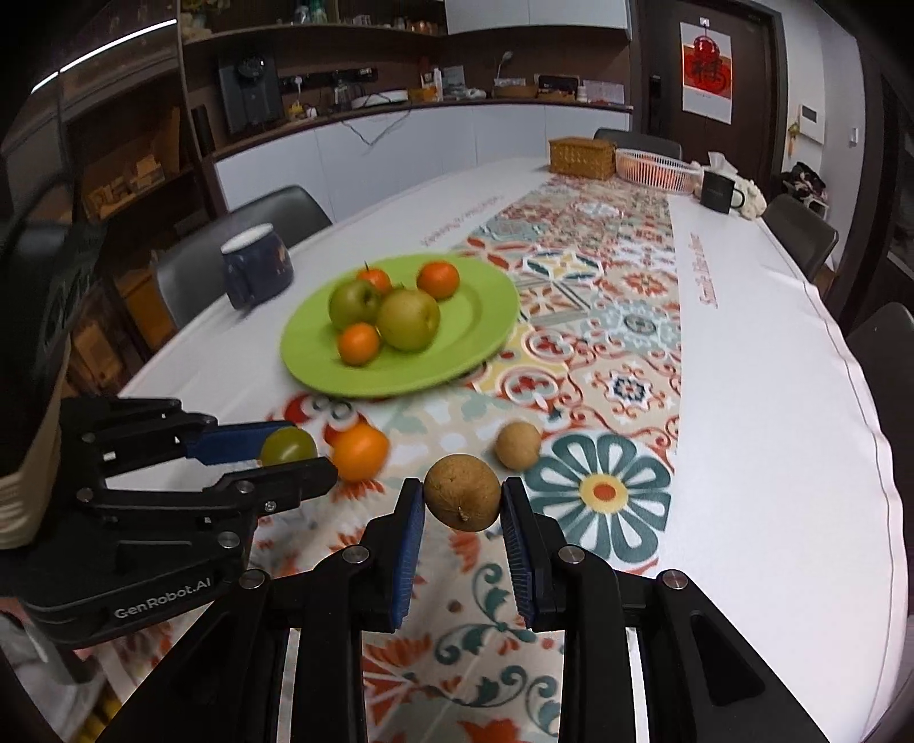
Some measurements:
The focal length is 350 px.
- Estimate the small brown fruit @ (x=461, y=488)'s real width, not how big it looks in the image. (in cm) Just the number.
= 2.4
- Judging by the image, how wide do you think the green apple @ (x=407, y=320) is, in cm? Just the number.
= 4.7
- Range to the green apple @ (x=407, y=320), in cm? Just the number.
= 25.4
